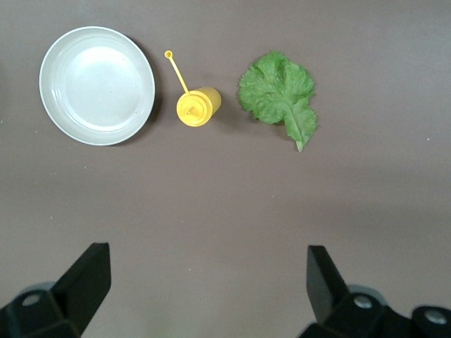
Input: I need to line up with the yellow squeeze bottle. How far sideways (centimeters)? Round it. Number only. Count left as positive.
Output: 3
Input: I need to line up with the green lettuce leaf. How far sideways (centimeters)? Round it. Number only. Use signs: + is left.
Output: -9
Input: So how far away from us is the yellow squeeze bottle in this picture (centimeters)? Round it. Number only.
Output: 43
